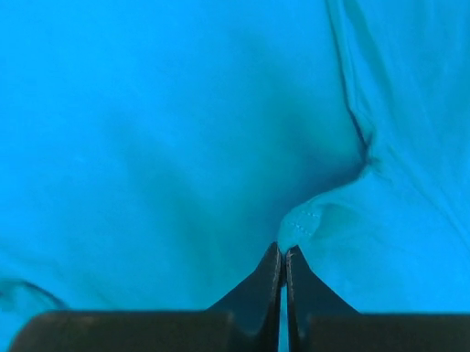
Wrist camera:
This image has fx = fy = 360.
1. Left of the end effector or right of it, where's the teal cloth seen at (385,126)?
right
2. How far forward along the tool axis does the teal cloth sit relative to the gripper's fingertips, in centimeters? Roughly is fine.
about 6 centimetres
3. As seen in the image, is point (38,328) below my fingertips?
yes
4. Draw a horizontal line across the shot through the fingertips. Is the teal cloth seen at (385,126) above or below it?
above
